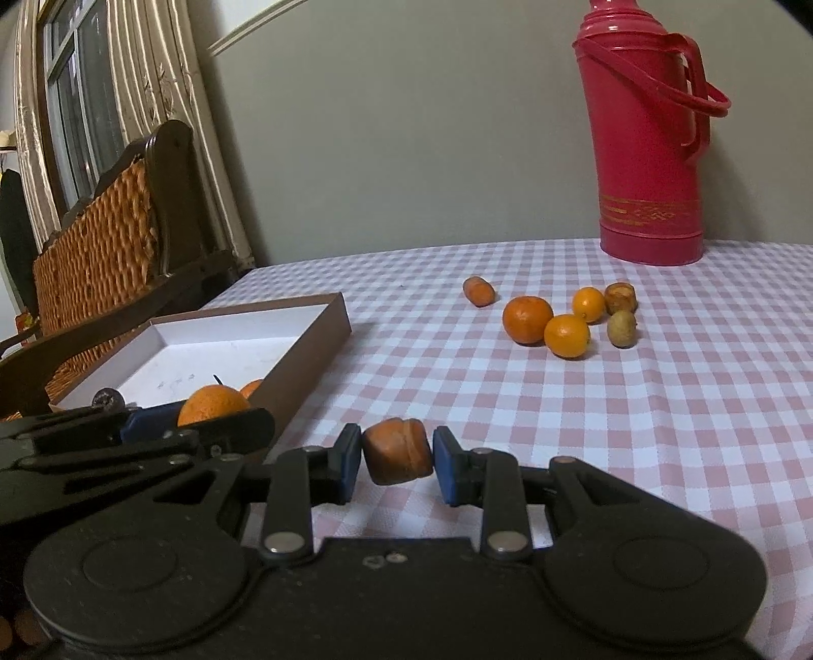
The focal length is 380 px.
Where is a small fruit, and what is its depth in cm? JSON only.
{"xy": [481, 294], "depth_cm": 36.9}
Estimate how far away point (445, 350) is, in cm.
32.0
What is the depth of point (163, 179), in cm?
62.5
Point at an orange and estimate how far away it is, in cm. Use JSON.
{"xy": [526, 317], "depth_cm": 28.0}
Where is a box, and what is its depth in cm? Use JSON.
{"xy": [159, 367], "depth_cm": 42.0}
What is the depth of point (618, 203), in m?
0.381
